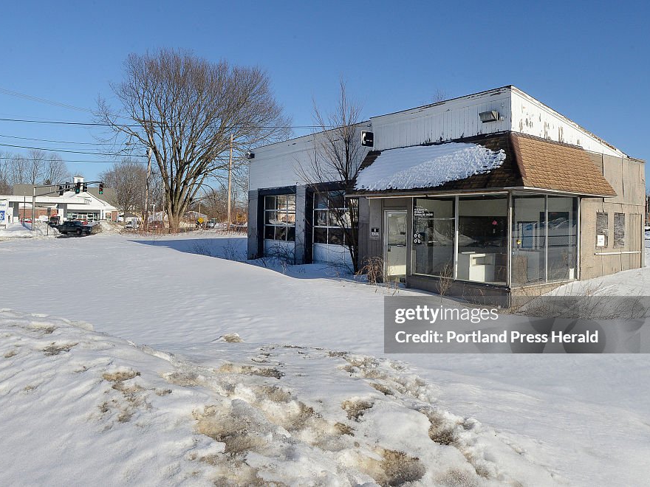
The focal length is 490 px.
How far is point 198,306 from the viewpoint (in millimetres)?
11470

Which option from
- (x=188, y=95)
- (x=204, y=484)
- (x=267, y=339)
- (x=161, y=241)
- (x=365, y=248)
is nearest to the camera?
(x=204, y=484)

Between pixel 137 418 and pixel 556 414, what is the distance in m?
4.25

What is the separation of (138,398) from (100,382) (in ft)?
1.70

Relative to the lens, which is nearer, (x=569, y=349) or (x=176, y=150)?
(x=569, y=349)

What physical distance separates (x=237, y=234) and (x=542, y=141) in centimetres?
3137

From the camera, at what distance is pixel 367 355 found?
7688mm

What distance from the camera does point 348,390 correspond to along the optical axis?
16.9ft

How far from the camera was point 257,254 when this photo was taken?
79.7 ft

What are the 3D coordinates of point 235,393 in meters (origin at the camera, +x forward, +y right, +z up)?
(4.72, -0.86, -1.44)

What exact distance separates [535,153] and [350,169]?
6.93 metres

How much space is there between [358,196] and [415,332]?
650cm

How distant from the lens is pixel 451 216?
521 inches

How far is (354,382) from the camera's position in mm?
5587

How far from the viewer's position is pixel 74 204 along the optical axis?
7690 centimetres

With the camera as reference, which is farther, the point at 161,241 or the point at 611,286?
the point at 161,241

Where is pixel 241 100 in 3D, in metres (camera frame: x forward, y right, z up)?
(40.47, -6.86, 11.77)

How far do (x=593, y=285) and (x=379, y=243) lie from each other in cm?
613

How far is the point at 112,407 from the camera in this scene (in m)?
4.04

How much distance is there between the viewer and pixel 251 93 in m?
41.0

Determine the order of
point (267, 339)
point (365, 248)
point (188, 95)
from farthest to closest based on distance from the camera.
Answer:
point (188, 95), point (365, 248), point (267, 339)

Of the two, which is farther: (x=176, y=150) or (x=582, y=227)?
(x=176, y=150)

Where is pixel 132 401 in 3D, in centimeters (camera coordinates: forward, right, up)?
(416, -164, -134)
